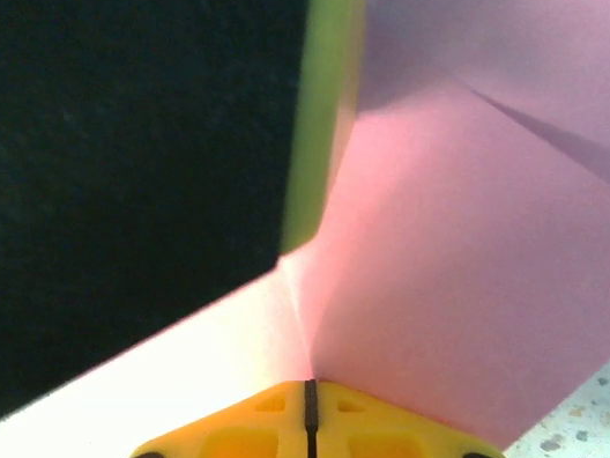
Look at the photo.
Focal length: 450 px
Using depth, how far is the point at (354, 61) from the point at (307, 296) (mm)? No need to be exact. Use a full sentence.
Taking depth into account, the point at (354, 61) and the point at (307, 296) are 44 mm apart.
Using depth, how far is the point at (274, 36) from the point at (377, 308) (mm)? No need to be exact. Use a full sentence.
Taking depth into account, the point at (274, 36) and the point at (377, 308) are 60 mm apart.
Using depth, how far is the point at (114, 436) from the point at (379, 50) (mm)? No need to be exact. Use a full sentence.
Taking depth into account, the point at (114, 436) and the point at (379, 50) are 118 mm apart.
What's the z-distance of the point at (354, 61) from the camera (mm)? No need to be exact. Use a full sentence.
The estimated depth of the point at (354, 61) from the camera is 73 mm.
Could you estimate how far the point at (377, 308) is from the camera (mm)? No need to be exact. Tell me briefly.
The camera depth at the point at (377, 308) is 84 mm.
